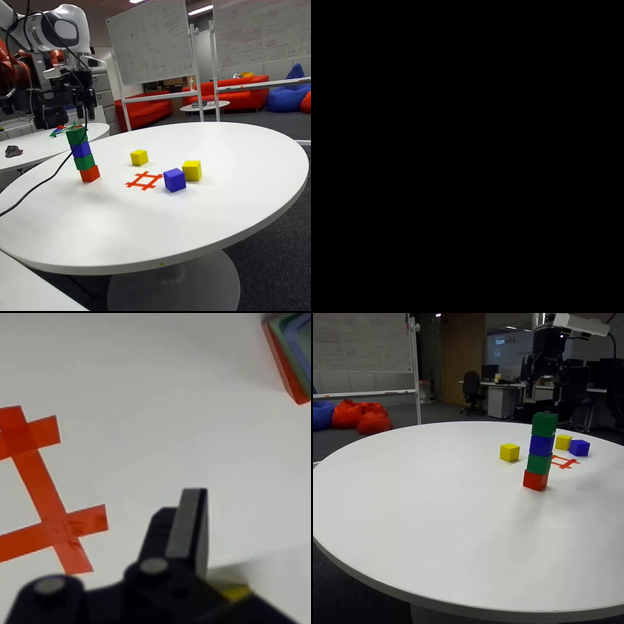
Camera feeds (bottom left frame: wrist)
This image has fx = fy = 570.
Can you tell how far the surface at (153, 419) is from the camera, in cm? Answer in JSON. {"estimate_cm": 37.9}
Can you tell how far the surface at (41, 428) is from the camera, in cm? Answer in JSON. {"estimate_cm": 38.7}
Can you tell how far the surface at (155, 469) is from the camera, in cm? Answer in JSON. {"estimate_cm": 38.8}
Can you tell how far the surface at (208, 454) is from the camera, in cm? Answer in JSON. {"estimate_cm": 38.2}
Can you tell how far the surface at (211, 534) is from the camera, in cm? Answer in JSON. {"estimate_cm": 39.7}
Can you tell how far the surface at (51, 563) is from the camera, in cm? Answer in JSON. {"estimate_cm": 41.3}
